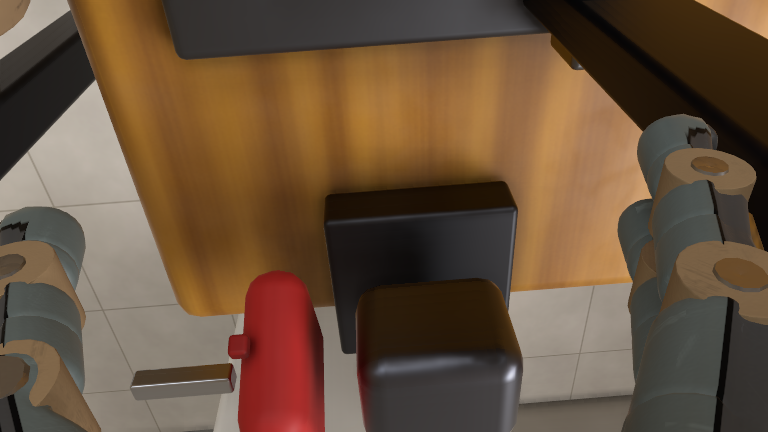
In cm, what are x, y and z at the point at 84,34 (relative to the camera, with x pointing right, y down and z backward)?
(-14.9, -9.0, -28.4)

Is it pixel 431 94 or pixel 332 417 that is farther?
pixel 332 417

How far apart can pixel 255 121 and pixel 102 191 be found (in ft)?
3.32

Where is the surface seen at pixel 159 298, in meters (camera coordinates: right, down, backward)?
(-0.536, 0.197, -1.361)

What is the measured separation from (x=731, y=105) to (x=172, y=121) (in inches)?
10.47

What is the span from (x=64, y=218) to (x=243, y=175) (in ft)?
0.72

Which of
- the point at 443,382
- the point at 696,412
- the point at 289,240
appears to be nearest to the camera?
the point at 696,412

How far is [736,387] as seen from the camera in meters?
0.06

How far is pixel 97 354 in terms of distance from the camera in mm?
1458

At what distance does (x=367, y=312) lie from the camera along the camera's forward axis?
0.944 feet

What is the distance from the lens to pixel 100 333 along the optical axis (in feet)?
4.65

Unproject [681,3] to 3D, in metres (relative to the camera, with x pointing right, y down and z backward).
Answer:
(0.099, -0.071, -0.190)

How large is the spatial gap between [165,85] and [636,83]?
23.3 centimetres

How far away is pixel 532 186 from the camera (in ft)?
1.14

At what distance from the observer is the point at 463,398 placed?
0.870ft

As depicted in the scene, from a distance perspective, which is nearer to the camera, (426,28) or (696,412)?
(696,412)

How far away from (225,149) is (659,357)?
0.943 ft

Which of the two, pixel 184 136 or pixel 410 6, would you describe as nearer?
pixel 410 6

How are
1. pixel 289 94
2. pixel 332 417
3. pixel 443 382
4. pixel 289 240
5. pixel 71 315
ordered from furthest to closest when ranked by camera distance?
pixel 332 417
pixel 289 240
pixel 289 94
pixel 443 382
pixel 71 315

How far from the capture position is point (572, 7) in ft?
0.66

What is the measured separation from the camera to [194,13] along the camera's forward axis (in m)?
0.26

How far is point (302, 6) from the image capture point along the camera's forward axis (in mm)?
260

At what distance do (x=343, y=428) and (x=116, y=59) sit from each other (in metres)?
0.68
